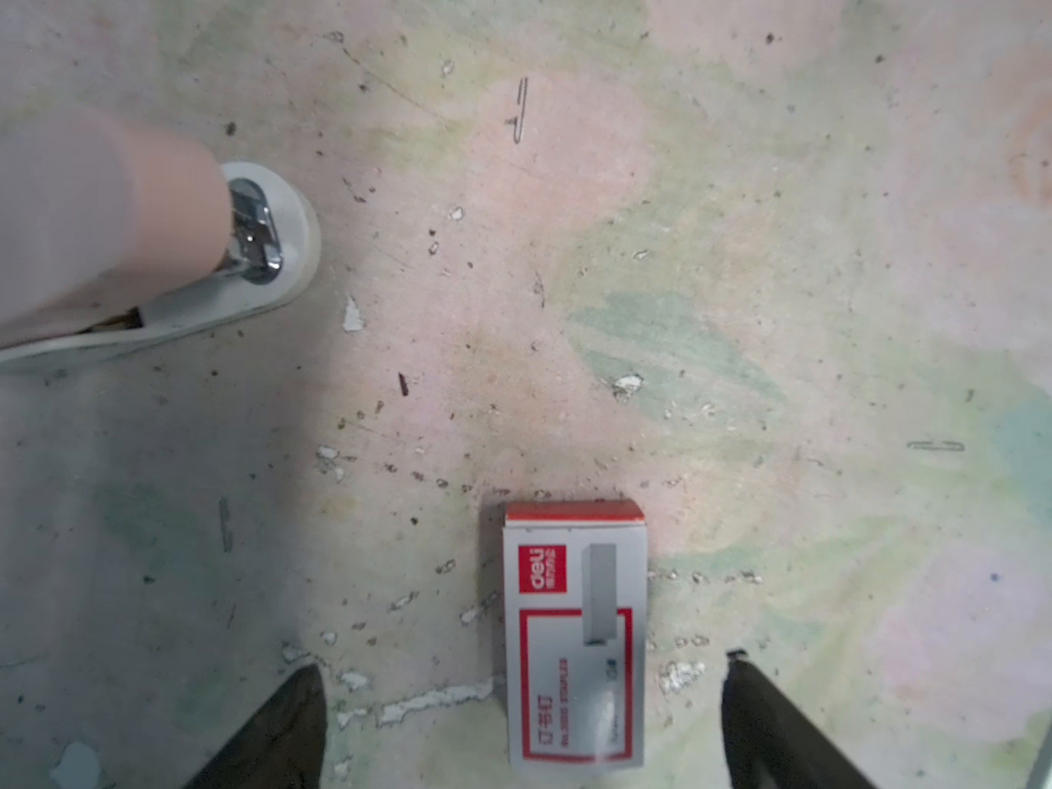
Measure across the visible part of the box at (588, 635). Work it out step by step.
Actual size ≈ 3.0 cm
Edge pixels: (505, 638), (645, 634)
Apparent size = sqrt((645 - 505)^2 + (638 - 634)^2) = 140 px
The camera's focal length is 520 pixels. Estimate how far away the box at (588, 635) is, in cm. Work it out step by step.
Depth = focal length * actual size / apparent size = 520 * 3.0 / 140 = 11.1 cm
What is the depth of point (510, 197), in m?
0.112
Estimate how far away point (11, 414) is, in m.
0.119
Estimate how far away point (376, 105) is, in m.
0.111
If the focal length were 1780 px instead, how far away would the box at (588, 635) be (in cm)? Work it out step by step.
Depth = focal length * actual size / apparent size = 1780 * 3.0 / 140 = 38.1 cm
